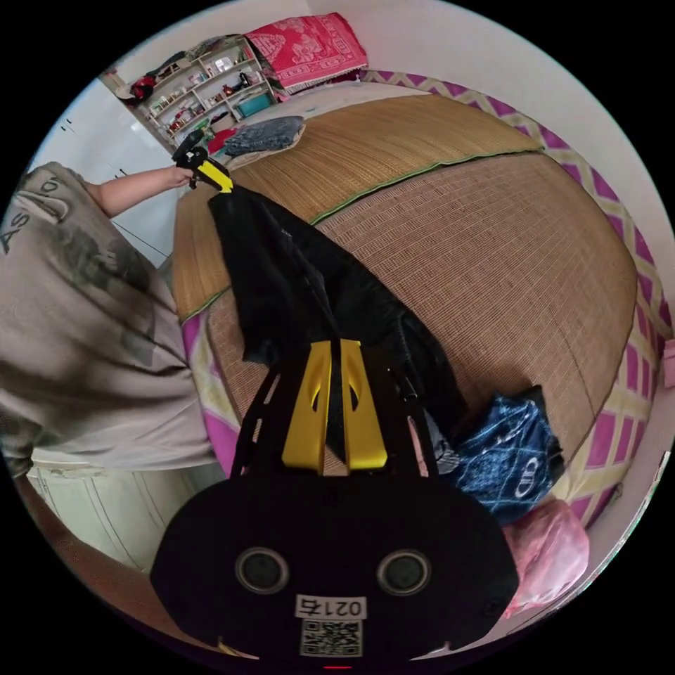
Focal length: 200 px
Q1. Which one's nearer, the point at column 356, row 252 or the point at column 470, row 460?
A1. point at column 470, row 460

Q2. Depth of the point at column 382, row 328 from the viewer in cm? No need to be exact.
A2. 37

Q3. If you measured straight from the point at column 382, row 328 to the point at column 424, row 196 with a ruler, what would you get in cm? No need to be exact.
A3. 42

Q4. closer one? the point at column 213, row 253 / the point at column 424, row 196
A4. point at column 424, row 196

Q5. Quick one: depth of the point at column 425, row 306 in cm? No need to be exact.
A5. 38

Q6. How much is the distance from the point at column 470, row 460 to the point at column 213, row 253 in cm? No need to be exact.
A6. 84

